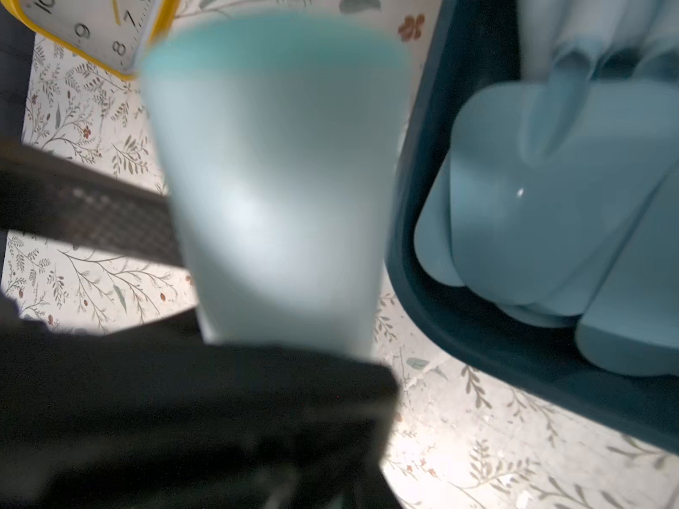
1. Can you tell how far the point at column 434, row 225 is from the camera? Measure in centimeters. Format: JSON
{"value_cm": 15.0}
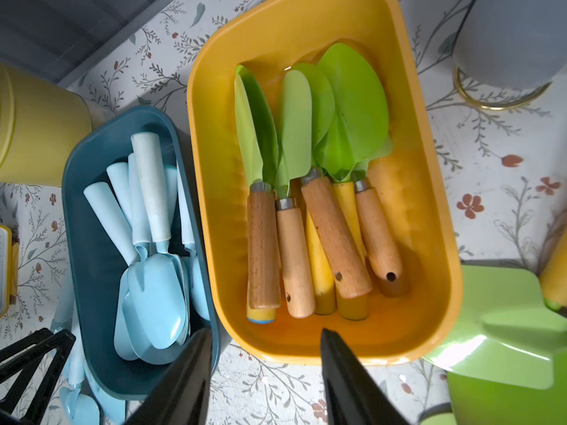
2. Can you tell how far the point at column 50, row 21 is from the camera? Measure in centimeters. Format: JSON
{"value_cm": 29.7}
